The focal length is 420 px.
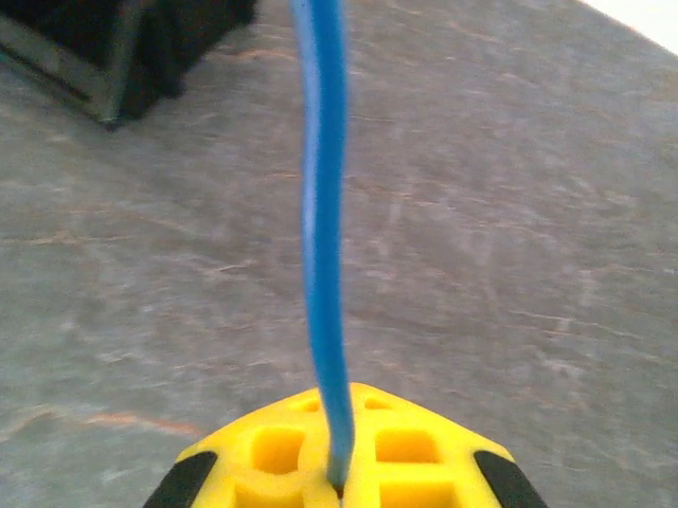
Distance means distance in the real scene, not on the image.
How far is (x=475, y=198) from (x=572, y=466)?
18.0cm

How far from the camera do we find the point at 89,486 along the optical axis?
0.195 metres

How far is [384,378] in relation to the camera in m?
0.240

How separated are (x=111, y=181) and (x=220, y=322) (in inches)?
4.42

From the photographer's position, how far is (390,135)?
308 mm

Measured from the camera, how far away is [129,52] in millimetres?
216

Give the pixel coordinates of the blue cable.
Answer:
(323, 212)

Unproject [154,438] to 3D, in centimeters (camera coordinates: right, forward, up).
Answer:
(-9.5, 20.7, -9.5)

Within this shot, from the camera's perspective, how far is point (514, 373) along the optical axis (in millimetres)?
257

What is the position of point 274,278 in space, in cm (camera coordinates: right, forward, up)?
(-4.1, 25.0, -1.7)

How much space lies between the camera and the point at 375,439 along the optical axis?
0.230 feet

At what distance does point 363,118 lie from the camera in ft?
1.014

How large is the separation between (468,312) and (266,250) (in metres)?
0.135

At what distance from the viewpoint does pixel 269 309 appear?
0.242 meters

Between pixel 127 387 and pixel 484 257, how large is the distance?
23.0cm

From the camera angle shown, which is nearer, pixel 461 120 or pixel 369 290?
pixel 369 290

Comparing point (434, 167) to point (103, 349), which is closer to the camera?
point (103, 349)

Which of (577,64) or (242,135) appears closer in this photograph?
(242,135)
